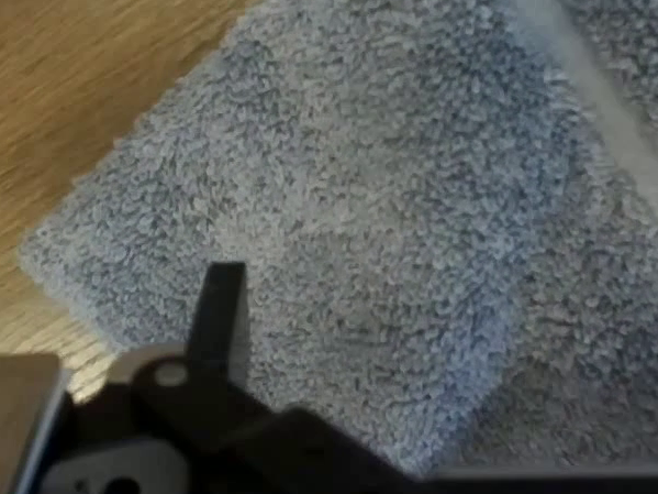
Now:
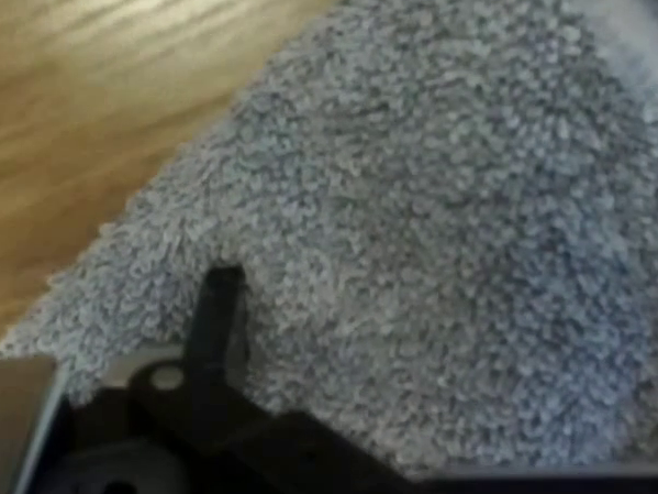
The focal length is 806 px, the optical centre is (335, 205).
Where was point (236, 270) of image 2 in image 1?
moved
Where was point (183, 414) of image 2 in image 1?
on the gripper
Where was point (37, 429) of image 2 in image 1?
on the gripper
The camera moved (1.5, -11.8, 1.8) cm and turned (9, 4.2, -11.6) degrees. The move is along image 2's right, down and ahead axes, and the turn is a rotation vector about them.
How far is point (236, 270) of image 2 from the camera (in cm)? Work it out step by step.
Match in image 1: it moved, so can't triangulate
Estimated depth ≈ 15.4 cm
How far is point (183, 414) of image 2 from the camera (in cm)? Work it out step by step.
Match in image 1: it moves with the camera, so can't triangulate
Estimated depth ≈ 10.8 cm
